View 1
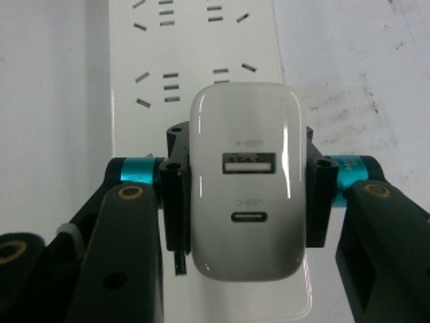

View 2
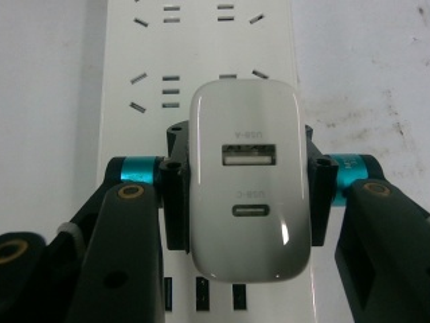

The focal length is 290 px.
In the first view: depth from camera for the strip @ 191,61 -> 0.147 meters
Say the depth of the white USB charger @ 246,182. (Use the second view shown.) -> 0.084 meters
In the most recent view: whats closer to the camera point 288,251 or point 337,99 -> point 288,251
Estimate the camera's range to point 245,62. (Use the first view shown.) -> 0.147 meters
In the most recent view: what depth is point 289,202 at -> 0.084 meters
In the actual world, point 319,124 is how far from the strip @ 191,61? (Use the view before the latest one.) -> 0.082 meters
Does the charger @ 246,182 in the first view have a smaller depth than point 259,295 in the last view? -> yes
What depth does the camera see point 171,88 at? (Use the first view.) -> 0.145 meters
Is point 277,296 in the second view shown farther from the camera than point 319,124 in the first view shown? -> no
